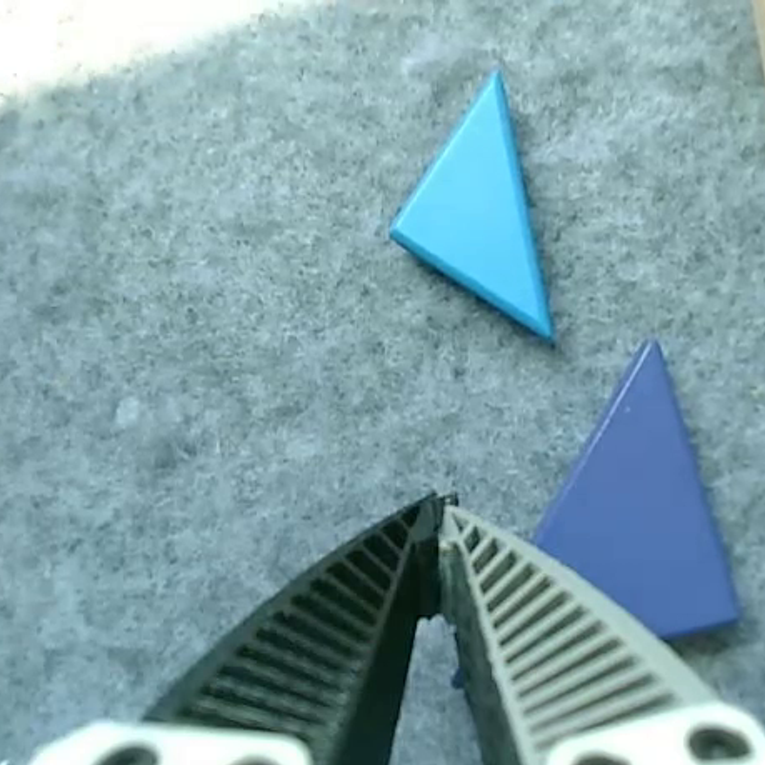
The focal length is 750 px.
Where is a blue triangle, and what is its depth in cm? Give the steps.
Position in the image: (462, 224)
Edges: (390, 232), (525, 205)
Span in the image = sqrt((525 - 390)**2 + (232 - 205)**2) = 138 px
Actual span ~ 2.4 cm
Depth = focal length * actual span / span in the image = 750 * 2.4 / 138 = 13.0 cm
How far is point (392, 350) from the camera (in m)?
0.139
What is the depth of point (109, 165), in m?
0.153
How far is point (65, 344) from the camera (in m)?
0.153
